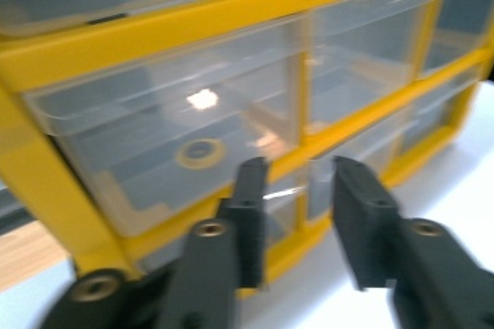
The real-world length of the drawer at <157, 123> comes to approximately 11 cm.
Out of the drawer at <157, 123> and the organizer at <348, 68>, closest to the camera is the drawer.
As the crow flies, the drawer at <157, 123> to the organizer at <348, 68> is 13 cm.
